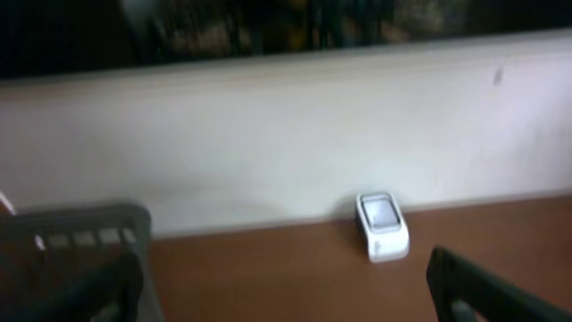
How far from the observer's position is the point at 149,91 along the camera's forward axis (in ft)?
1.76

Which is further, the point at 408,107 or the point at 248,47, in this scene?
the point at 408,107

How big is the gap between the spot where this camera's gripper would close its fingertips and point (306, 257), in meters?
0.58

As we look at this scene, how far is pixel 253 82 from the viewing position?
544 mm

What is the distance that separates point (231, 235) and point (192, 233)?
10.0 centimetres

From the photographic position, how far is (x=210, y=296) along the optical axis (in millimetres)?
580

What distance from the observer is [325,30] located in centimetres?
51.6

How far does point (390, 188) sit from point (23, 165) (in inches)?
31.88

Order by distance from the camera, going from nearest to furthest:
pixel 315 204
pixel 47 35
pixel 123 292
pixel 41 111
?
pixel 123 292
pixel 47 35
pixel 41 111
pixel 315 204

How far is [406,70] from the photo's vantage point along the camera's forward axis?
1.818 feet

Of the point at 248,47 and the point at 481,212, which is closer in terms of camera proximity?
the point at 248,47

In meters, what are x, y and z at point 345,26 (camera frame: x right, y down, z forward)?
(0.103, -0.241, 0.514)

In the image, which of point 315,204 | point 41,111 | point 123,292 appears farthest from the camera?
point 315,204

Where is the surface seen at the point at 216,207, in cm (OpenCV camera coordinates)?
(-16.9, 10.8, 69.3)

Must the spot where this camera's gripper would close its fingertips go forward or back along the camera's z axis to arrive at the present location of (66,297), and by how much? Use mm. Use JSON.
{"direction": "back", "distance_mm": 29}

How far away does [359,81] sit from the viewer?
1.834 feet

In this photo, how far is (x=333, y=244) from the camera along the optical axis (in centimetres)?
67.4

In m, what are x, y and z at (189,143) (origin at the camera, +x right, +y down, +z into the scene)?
(-0.204, -0.038, 0.601)

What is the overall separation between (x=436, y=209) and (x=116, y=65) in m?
0.79

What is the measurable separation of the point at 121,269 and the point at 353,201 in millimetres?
671

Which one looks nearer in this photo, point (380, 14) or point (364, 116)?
point (380, 14)

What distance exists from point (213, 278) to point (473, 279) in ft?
2.03

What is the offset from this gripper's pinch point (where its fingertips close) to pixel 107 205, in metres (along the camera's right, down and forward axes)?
(-0.247, 0.026, 0.302)

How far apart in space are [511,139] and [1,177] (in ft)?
3.69

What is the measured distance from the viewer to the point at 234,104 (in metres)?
0.56

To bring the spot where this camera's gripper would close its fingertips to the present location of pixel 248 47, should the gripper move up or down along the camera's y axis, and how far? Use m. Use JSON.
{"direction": "up", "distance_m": 0.239}

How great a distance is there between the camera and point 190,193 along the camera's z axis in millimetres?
667
